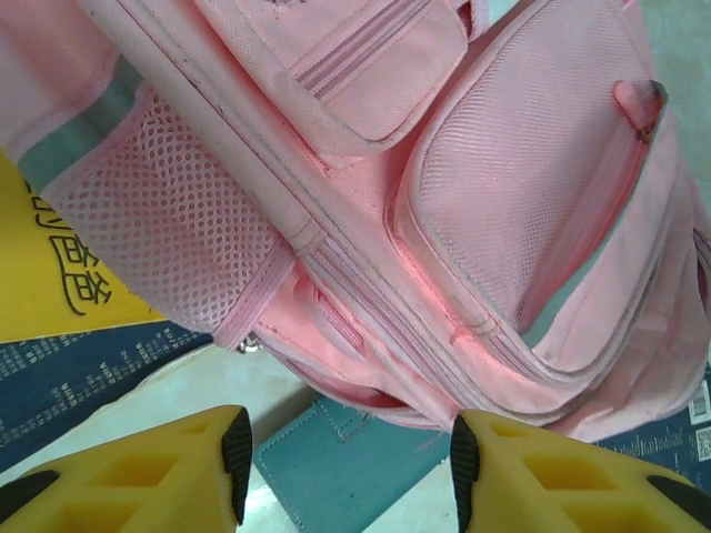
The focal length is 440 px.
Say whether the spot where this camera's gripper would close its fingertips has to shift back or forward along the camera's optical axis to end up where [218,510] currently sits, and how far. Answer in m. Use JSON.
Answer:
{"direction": "back", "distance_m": 0.019}

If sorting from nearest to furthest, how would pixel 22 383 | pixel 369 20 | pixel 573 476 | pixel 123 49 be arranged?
1. pixel 573 476
2. pixel 123 49
3. pixel 369 20
4. pixel 22 383

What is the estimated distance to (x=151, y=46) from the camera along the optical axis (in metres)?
0.120

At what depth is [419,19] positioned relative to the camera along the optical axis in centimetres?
16.6

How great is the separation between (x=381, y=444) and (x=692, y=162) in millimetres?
384

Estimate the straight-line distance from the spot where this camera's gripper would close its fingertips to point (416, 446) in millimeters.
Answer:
176

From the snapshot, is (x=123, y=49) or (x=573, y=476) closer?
(x=573, y=476)

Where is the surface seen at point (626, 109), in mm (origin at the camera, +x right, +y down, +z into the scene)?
(166, -95, 261)

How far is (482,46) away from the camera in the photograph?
208 millimetres

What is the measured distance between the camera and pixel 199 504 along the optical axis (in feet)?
0.214

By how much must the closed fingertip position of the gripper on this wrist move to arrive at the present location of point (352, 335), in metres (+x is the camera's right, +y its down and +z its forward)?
(-0.001, -0.009, 0.069)

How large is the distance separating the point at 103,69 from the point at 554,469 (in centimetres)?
15.4

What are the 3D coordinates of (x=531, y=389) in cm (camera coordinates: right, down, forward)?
(8.4, 5.7, 20.2)

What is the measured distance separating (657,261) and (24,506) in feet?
1.014

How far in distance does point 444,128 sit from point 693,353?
0.673 ft

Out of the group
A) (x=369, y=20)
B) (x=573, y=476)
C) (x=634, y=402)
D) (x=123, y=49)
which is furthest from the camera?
(x=634, y=402)

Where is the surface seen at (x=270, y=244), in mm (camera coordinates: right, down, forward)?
(-27, -7, 145)

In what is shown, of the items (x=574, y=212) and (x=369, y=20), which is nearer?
(x=369, y=20)

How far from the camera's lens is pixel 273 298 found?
15.9 cm

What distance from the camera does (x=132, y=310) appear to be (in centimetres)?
18.7

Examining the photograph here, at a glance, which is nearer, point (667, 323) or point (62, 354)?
point (62, 354)

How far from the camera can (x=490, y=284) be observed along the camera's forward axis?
0.179 metres

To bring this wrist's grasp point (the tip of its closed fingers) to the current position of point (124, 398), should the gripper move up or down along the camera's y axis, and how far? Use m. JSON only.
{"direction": "down", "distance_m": 0.025}

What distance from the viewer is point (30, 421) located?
185 millimetres

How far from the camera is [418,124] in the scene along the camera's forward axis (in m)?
0.176

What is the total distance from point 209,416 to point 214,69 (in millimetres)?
98

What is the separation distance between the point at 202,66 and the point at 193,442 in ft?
0.340
